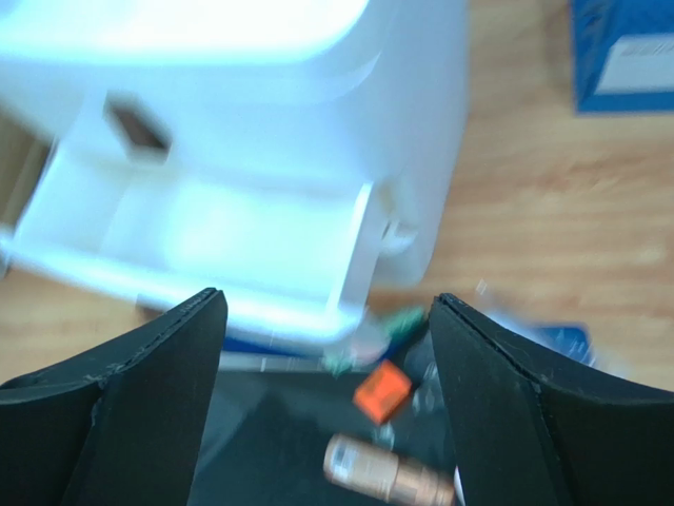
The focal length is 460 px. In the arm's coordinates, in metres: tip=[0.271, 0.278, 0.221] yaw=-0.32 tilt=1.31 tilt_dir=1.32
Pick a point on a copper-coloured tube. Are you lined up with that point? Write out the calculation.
Copper-coloured tube: pixel (385, 472)
Spot straight below the gripper: (403, 380)
Gap right in the picture ≈ -0.016 m
Gap up in the picture ≈ -0.058 m
Picture right, in the arm's axes = (cos(yaw), sin(yaw)) = (cos(-0.32), sin(-0.32)) = (0.949, -0.315)
Picture up, in the arm's axes = (-sin(yaw), cos(yaw)) = (0.315, 0.949)
Move = gap right × picture right + gap up × picture up = -0.016 × (0.949, -0.315) + (-0.058) × (0.315, 0.949) = (-0.033, -0.050) m
Goal = tip + move = (0.271, 0.278) + (-0.033, -0.050) = (0.238, 0.228) m
Length of the move = √((-0.033)² + (-0.050)²) = 0.060 m
Lined up (within 0.02 m)? 0.060 ≥ 0.02, so no
